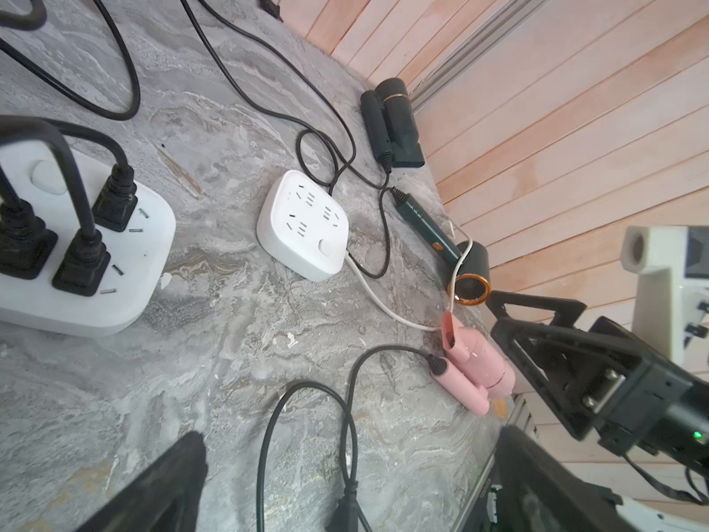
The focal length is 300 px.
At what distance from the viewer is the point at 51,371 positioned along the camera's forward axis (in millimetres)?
163

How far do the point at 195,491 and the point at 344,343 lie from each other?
0.249 m

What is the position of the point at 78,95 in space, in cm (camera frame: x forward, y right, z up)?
(21.9, -20.2, 11.7)

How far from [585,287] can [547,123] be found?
324mm

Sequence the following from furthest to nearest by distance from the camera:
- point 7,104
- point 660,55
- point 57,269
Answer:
point 660,55 → point 7,104 → point 57,269

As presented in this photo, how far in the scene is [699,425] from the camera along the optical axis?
185 millimetres

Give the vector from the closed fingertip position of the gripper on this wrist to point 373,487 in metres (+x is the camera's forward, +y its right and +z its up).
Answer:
(0.199, 0.019, -0.155)

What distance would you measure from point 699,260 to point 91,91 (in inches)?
17.28

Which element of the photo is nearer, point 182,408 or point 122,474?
point 122,474

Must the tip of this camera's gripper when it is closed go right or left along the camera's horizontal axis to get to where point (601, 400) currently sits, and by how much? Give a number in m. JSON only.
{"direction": "right", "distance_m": 0.162}

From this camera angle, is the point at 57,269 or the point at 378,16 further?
the point at 378,16

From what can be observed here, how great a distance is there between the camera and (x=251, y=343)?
25.3 centimetres

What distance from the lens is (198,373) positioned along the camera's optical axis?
21.6 cm

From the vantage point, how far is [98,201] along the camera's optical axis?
176mm

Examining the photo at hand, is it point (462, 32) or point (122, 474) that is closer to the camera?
point (122, 474)

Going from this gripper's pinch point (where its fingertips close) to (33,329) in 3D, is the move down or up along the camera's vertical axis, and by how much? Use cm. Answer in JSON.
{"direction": "up", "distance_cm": 1.9}

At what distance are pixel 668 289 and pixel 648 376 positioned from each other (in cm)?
6.1

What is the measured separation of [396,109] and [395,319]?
1.176 ft

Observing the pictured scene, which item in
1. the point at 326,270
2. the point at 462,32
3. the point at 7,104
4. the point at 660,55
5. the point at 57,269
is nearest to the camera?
the point at 57,269

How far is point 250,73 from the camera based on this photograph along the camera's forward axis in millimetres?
365

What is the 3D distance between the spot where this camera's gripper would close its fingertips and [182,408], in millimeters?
164

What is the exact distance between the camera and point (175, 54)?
29.6 cm

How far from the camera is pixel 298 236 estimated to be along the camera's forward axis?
0.293 metres

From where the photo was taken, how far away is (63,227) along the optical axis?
16.5 centimetres

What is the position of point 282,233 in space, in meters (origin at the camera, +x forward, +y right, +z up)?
(0.279, -0.068, 0.028)

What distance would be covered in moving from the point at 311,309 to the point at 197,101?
0.225m

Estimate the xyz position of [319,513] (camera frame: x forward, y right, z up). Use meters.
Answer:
(0.246, -0.030, -0.194)
